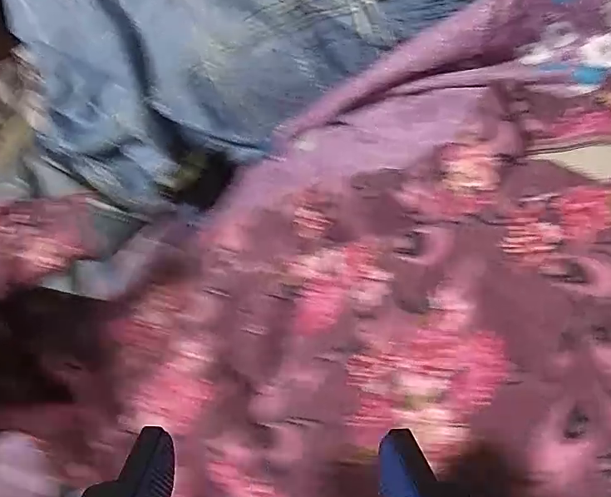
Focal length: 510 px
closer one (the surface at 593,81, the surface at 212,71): surface at 593,81
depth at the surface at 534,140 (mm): 204
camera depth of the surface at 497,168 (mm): 200
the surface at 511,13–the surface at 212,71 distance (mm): 247
